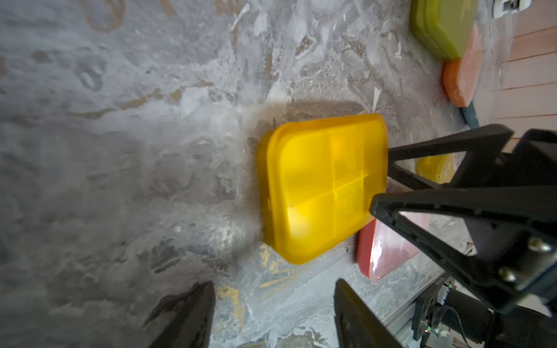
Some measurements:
**Question:** Which direction and how far sideways to align the fingertips with the translucent yellow plastic pillbox at <322, 186>?
[a] left by 26 mm
[b] right by 26 mm
**Answer:** [b]

**Question:** Depth estimate for the translucent yellow plastic pillbox at <322, 186>, please.
[a] 171 mm
[b] 102 mm
**Answer:** [b]

